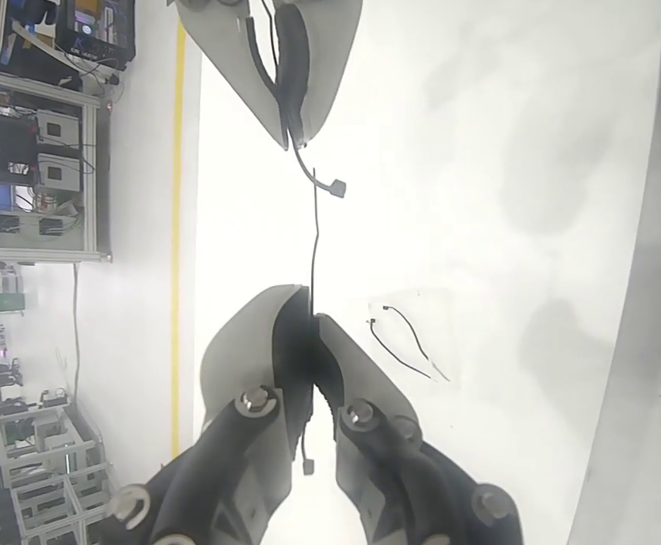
What's the camera's distance to the point at [625, 289]?
~24.9 centimeters

Give the depth of the point at [131, 273] relative to the camera.
~268.6 centimeters

between the point at [63, 441] and the point at [258, 225] which is further from camera
The point at [63, 441]

Which one's further back, the point at [157, 398] or the point at [543, 354]?
The point at [157, 398]

